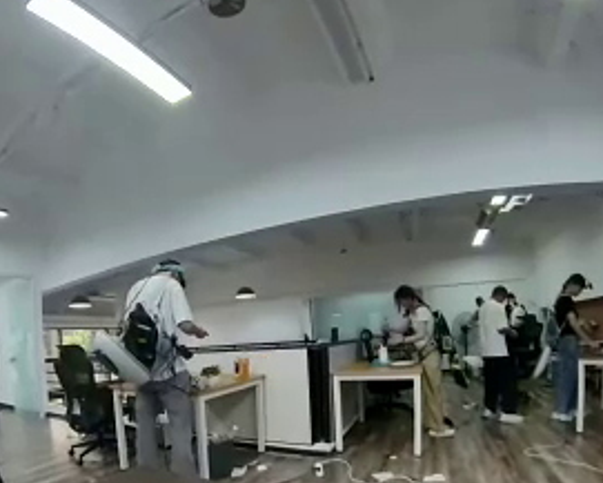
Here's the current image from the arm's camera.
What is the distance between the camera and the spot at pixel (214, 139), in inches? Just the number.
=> 145.7
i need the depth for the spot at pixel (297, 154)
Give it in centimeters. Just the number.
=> 329.3
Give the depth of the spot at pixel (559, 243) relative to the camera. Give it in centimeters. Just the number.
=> 495.6
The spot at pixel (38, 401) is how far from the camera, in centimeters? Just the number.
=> 406.2
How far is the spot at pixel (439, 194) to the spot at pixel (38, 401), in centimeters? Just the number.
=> 625.2
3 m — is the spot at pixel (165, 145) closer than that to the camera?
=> no
